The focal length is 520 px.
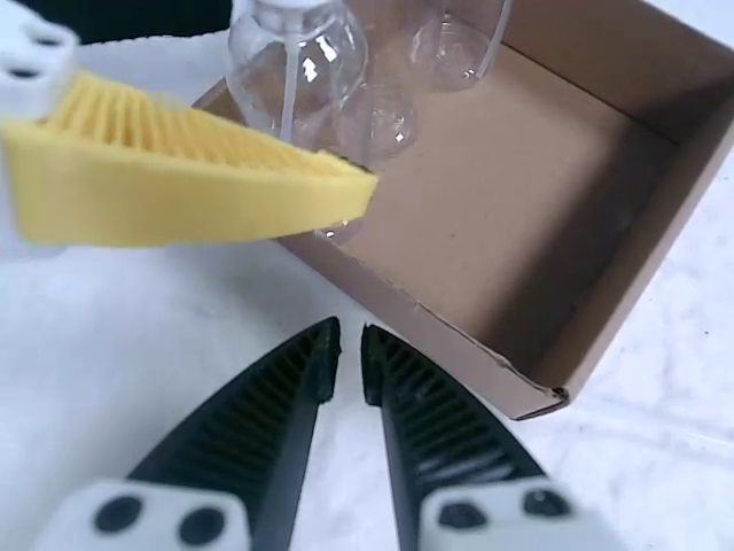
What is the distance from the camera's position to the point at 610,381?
206 mm

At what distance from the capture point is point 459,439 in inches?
3.70

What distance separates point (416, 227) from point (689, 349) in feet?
0.402

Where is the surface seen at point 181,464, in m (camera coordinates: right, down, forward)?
(-0.032, 0.031, 0.086)

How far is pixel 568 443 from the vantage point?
0.646 feet

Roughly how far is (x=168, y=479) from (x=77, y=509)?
1.4 cm

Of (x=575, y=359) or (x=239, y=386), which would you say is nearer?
(x=239, y=386)

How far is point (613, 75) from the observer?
24.0cm

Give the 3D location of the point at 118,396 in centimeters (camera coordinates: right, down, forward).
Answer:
(-9.9, 4.6, 19.9)

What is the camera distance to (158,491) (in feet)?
0.246

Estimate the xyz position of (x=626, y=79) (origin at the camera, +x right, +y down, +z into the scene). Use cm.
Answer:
(11.4, -9.0, 23.8)

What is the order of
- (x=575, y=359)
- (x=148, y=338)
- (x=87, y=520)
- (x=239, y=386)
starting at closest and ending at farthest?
(x=87, y=520) < (x=239, y=386) < (x=575, y=359) < (x=148, y=338)

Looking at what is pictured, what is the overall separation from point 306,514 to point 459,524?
0.428 ft

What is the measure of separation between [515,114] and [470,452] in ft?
0.650

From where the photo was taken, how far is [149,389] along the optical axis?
0.200 metres

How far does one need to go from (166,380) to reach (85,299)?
49 millimetres

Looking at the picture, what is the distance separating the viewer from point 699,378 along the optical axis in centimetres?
20.8

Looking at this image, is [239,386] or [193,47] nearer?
[239,386]

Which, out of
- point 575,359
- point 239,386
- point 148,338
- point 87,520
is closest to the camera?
point 87,520

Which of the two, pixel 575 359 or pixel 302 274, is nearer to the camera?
pixel 575 359

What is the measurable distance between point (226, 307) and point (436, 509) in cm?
15.6

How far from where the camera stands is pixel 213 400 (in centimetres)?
10.2

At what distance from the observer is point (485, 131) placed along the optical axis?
24.3 centimetres
